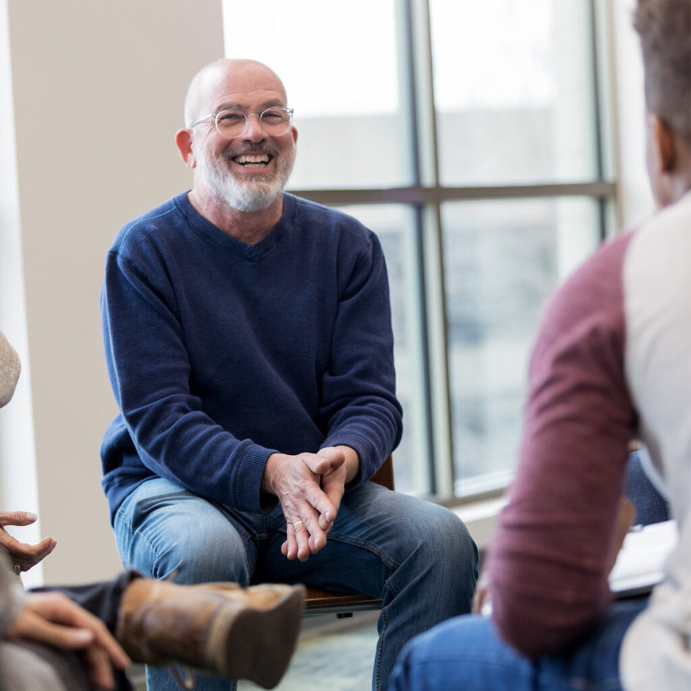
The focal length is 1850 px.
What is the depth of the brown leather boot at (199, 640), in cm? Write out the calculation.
Endpoints: (120, 603), (298, 638)
True size: about 20.2 cm
Size in the image = sqrt((298 - 120)^2 + (638 - 603)^2) = 181 px
Distance from the camera = focal length * true size / size in the image = 1850 * 20.2 / 181 = 206.5 cm
